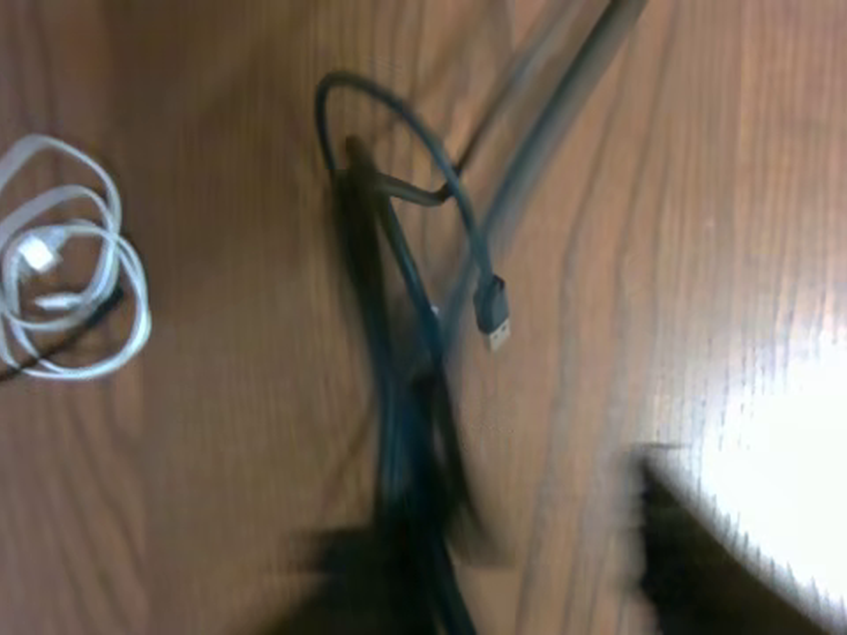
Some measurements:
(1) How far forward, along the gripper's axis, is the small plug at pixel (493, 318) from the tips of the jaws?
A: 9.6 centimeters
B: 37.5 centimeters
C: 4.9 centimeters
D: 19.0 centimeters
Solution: D
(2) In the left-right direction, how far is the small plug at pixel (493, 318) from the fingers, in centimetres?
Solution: left: 1.0 centimeters
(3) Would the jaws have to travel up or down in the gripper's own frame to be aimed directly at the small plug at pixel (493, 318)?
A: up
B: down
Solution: B
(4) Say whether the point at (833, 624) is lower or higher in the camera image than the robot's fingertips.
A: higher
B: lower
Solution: B
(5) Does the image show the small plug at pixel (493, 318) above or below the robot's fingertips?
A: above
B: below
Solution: A
